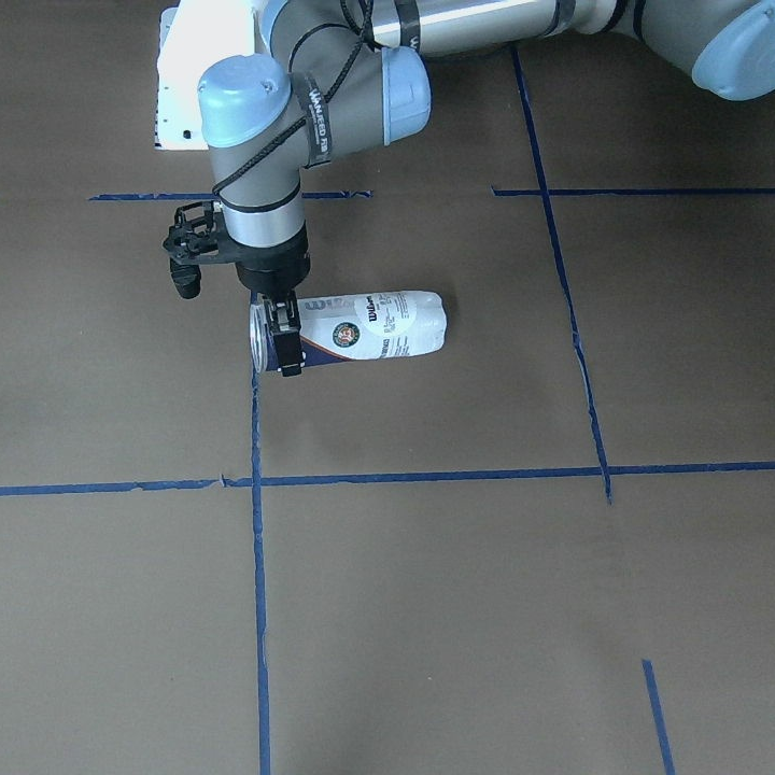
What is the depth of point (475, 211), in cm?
100.4
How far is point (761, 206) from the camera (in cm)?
102.6
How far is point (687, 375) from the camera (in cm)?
91.5
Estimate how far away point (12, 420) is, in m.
0.851
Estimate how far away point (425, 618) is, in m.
0.781
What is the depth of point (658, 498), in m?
0.849
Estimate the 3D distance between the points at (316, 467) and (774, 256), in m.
0.690
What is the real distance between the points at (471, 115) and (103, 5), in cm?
57.8
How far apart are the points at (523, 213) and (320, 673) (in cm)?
64.9
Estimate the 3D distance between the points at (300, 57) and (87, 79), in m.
0.527
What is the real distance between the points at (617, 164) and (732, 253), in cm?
19.8
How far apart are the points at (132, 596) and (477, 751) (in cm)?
37.9
